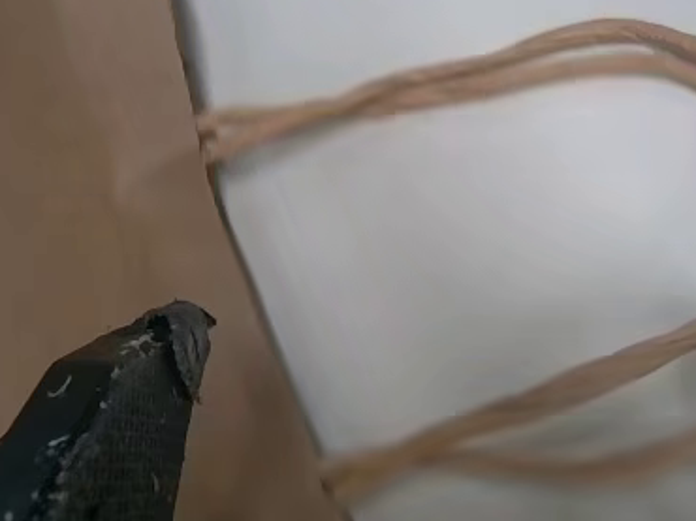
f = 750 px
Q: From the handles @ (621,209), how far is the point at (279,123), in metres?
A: Just about 0.065 m.
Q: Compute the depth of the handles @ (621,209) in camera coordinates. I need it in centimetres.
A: It's about 11.7 cm away.
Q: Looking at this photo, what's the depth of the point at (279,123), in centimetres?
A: That's 14.3 cm.
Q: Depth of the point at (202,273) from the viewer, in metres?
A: That's 0.132 m.
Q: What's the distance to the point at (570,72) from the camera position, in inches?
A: Approximately 5.0 in.
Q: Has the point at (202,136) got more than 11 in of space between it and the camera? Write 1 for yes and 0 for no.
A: 0
